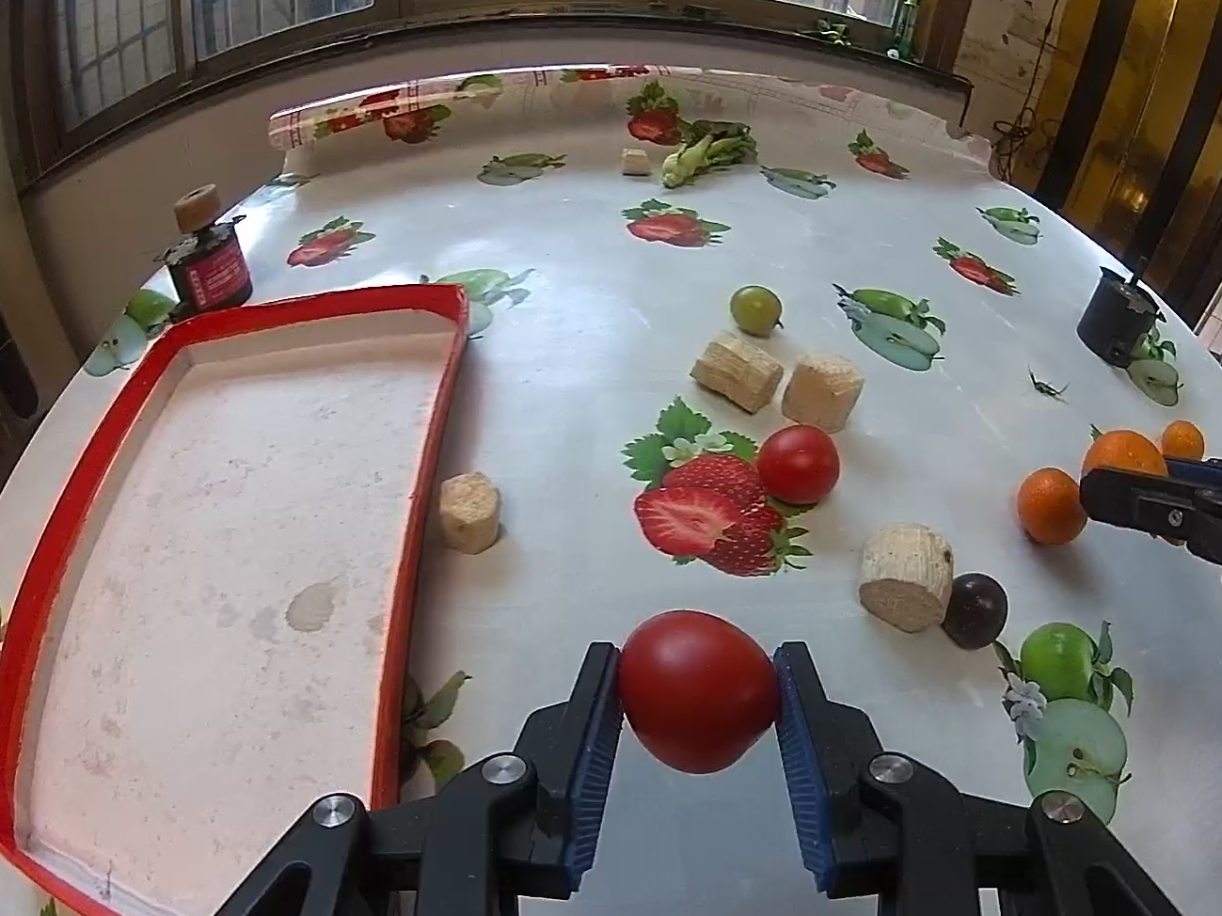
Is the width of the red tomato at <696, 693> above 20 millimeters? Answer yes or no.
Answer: yes
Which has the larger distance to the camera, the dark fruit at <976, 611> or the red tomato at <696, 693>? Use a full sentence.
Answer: Checking the dark fruit at <976, 611> against the red tomato at <696, 693>, the farther from the camera turns out to be the dark fruit.
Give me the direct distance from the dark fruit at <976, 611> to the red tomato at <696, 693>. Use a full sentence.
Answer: A string stretched from the dark fruit at <976, 611> to the red tomato at <696, 693> would measure 132 millimeters.
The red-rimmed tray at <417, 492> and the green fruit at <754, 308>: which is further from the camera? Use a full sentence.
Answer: Between the red-rimmed tray at <417, 492> and the green fruit at <754, 308>, the one lying at greater depth is the green fruit.
